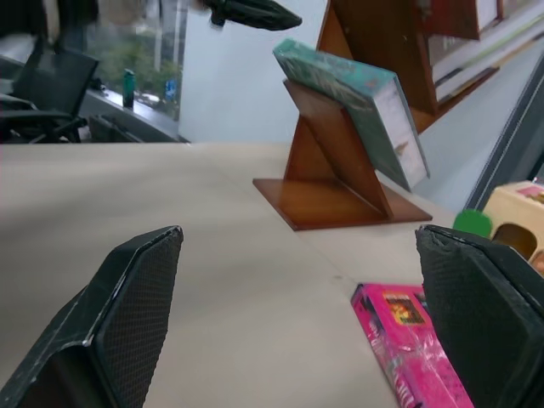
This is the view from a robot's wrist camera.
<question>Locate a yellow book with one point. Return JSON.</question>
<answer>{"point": null}</answer>
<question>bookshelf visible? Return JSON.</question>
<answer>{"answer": true}</answer>
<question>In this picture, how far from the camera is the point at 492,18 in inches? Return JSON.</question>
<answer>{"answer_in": 16.7}</answer>
